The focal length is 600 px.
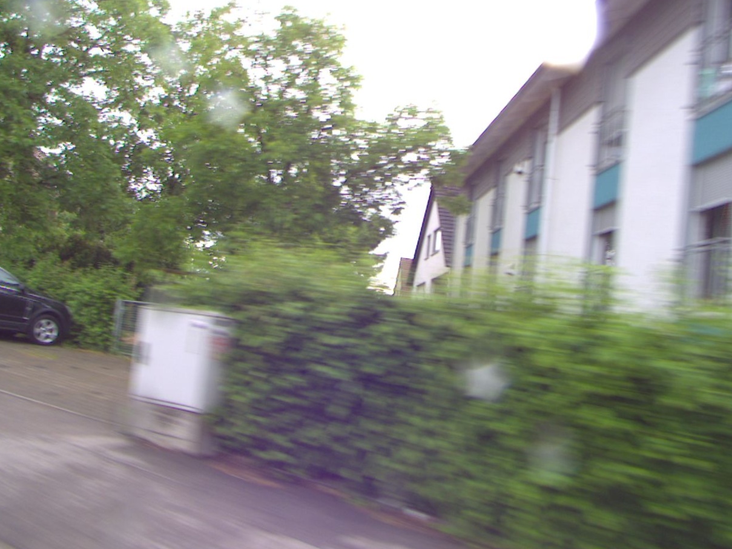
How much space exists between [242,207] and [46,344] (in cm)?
634

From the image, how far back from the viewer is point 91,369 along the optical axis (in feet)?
33.9

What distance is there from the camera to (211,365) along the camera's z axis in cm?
517

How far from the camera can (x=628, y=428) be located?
3881mm

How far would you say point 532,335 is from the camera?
4121 millimetres

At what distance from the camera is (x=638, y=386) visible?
3.95 meters

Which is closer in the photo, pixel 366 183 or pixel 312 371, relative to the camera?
pixel 312 371

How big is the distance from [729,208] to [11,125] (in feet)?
56.1

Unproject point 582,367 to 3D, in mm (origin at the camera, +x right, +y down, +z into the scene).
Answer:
(1402, 579, 3887)

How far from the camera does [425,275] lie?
36.2m

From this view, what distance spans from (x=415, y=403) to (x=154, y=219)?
1355 centimetres

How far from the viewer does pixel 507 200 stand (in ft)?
57.3

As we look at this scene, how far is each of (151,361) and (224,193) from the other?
1076 cm

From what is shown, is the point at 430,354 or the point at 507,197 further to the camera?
the point at 507,197

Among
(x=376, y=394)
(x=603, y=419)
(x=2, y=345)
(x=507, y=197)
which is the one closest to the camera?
(x=603, y=419)

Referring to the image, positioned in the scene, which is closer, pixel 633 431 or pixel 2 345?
pixel 633 431

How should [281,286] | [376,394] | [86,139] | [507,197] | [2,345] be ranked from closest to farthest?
[376,394], [281,286], [2,345], [507,197], [86,139]

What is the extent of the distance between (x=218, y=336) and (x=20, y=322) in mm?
9749

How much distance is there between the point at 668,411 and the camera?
3.81 metres

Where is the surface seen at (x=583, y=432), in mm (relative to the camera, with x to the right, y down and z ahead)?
(1458, 1021, 3996)

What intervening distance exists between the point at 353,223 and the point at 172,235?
16.0 ft

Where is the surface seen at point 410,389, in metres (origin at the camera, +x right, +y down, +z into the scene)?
(0.35, 0.87, 4.65)

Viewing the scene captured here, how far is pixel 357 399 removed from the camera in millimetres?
4752
